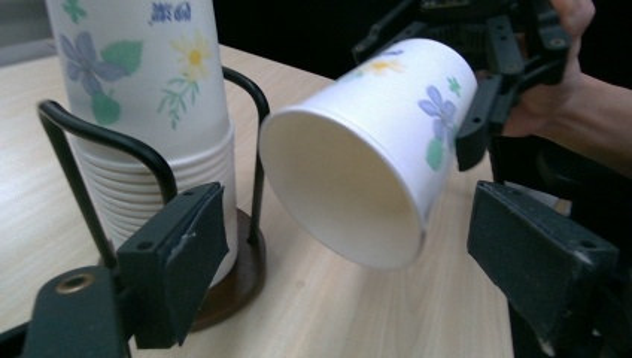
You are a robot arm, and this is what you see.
[request] Which one is closer up, the surface at (550, 258) or the surface at (51, 84)?
[reply] the surface at (550, 258)
[request] From the camera, how far is the surface at (72, 148)?
[reply] 15.7 centimeters
[request] Say how far the surface at (61, 175) is from the surface at (51, 84).
[reply] 18.6 centimeters
[request] What's the distance from my viewpoint to the surface at (272, 160)?
[reply] 11.8 centimeters
[request] What's the z-distance of the surface at (315, 202) from the camera?
[reply] 12.1 centimeters
